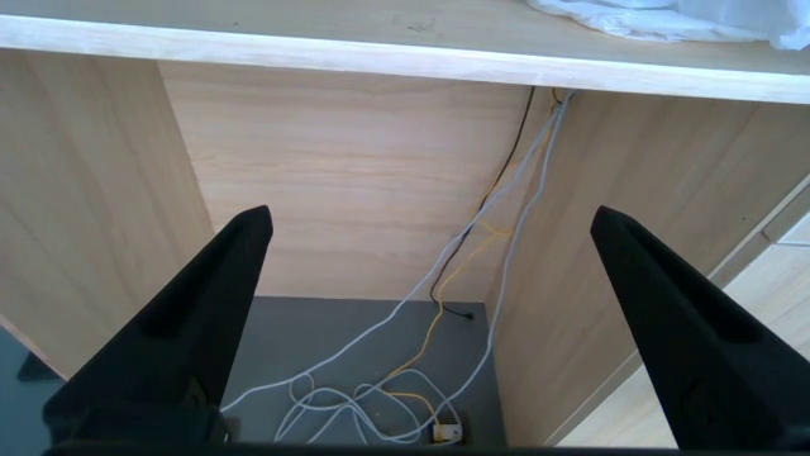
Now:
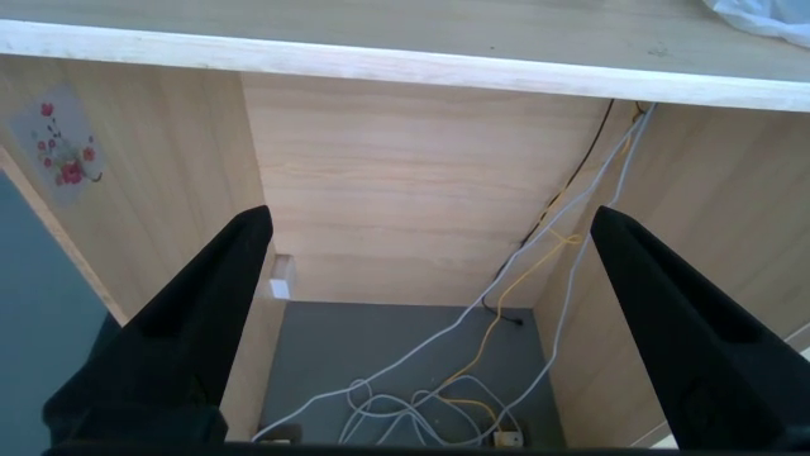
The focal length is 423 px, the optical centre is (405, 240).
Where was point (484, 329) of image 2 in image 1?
[428, 323]
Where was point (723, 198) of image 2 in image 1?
[619, 186]
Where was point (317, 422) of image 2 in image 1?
[257, 416]
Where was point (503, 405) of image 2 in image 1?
[444, 398]
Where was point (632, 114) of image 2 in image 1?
[550, 104]
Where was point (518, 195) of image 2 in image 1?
[452, 188]
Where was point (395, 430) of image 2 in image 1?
[334, 422]
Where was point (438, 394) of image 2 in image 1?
[380, 387]
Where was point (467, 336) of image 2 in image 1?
[415, 330]
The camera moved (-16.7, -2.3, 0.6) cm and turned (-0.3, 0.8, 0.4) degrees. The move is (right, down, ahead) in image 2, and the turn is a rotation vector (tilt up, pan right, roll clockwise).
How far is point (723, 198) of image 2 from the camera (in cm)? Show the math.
Same point in image 1: (619, 186)
Lens distortion: small
With the camera's turn undone = (619, 186) rotated by (0.3, -0.8, -0.4) degrees = (611, 183)
Disparity in x = 611 - 723 = -112 px
Pixels from centre = 611 - 405 = 206 px
Depth = (focal length · move right - pixels from centre · move ahead) / disparity = (423 · (-16.7) - 206 · 0.6) / (-112) = (-7064.1 - 123.6) / (-112) = -7187.7 / (-112) = 64.2 cm
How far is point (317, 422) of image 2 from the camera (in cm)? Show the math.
Same point in image 1: (257, 416)
Lens distortion: small
With the camera's turn undone = (257, 416) rotated by (0.3, -0.8, -0.4) degrees = (252, 415)
Disparity in x = 252 - 317 = -65 px
Pixels from centre = 252 - 405 = -153 px
Depth = (focal length · move right - pixels from centre · move ahead) / disparity = (423 · (-16.7) - (-153) · 0.6) / (-65) = (-7064.1 - (-91.8)) / (-65) = -6972.3 / (-65) = 107.3 cm
